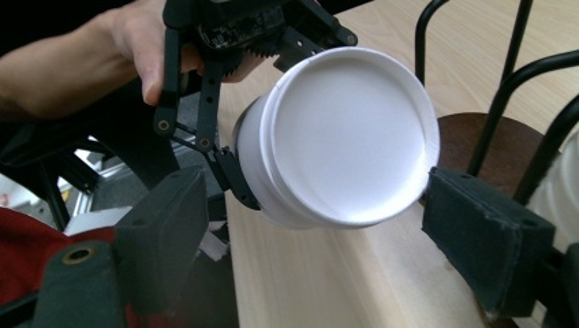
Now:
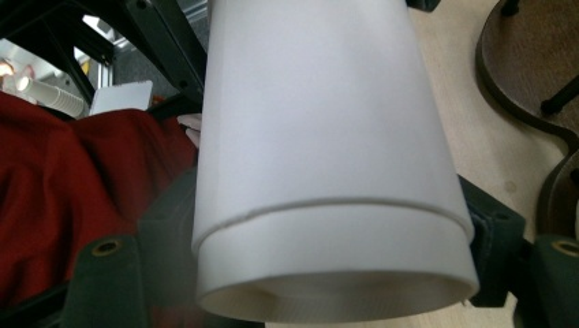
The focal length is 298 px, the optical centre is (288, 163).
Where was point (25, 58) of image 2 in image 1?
[4, 187]
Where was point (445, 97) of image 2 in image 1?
hidden
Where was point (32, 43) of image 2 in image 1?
[19, 173]
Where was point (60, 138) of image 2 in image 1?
[58, 251]
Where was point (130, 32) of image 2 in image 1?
[132, 161]
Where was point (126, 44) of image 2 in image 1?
[112, 174]
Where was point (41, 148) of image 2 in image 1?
[34, 262]
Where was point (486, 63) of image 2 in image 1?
hidden
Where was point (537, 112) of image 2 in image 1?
hidden
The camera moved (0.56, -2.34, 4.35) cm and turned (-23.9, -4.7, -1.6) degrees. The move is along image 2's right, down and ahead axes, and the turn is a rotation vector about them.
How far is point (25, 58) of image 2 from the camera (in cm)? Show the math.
Match in image 1: (4, 187)
Lens distortion: small
With the camera's turn undone = (4, 187) rotated by (23.9, 4.7, 1.6) degrees = (34, 54)
Disparity in x = 34 - 25 = 9 px, too small to triangulate
Depth by eye: about 150.9 cm
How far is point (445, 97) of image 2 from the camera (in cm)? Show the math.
Match in image 1: hidden, so can't triangulate
Depth by eye: about 18.3 cm
